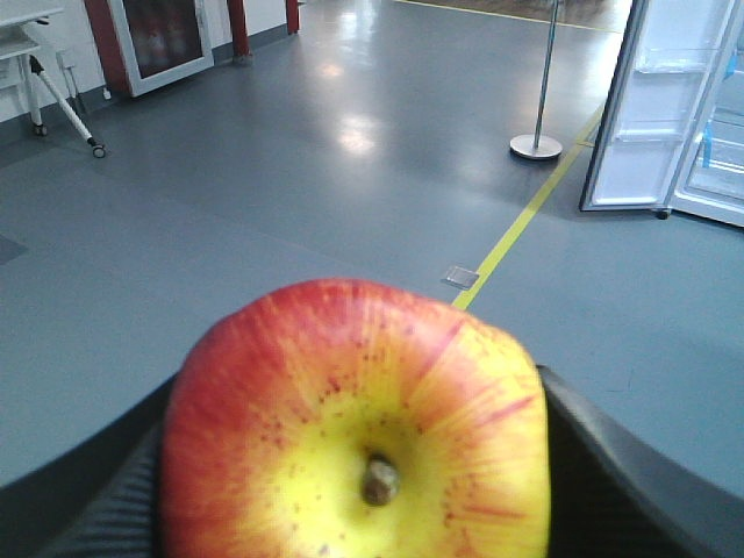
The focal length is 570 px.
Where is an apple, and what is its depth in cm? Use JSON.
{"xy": [352, 419], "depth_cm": 8.8}
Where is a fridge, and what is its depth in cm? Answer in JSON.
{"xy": [667, 154], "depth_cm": 232.7}
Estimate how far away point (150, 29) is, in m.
3.413
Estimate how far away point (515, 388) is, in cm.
9.1
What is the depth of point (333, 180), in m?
2.790
